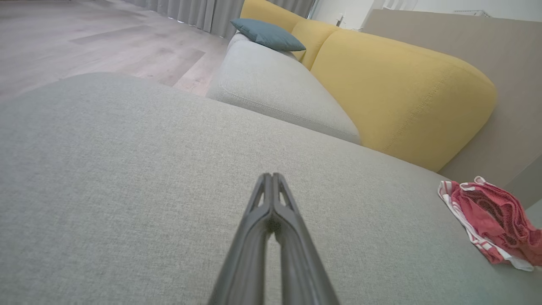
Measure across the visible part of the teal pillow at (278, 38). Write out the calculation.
Physical span ~ 65.2 cm
Edges: (231, 20), (305, 49)
Span in the image = sqrt((305 - 231)**2 + (49 - 20)**2) = 79 px
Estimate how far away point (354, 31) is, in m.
1.254
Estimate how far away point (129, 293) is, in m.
0.144
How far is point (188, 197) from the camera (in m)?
0.215
